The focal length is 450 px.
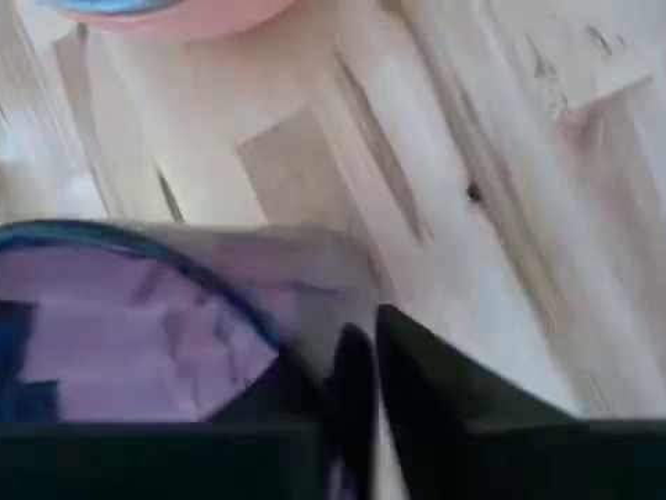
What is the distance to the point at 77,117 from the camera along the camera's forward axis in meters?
0.246

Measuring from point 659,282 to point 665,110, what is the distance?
0.066 metres

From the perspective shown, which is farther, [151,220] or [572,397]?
[151,220]

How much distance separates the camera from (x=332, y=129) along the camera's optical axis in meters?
0.208

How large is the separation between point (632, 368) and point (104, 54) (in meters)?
0.294

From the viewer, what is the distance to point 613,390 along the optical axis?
0.189m

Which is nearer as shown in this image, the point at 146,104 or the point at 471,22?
the point at 471,22

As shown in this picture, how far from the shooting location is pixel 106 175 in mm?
245

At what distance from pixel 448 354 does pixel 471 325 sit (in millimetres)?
134

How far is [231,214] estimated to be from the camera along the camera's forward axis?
22.7cm

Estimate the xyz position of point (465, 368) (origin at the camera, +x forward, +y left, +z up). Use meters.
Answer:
(0.072, -0.021, -0.019)

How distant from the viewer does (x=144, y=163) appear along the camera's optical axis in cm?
23.7

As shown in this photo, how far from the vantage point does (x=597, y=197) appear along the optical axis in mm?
182

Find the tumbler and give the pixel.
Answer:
[88, 327]

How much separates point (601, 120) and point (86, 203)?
258 mm

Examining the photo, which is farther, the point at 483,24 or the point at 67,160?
the point at 67,160

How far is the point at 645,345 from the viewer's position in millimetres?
184

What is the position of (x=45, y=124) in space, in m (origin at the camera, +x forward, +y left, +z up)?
(0.253, 0.166, 0.072)
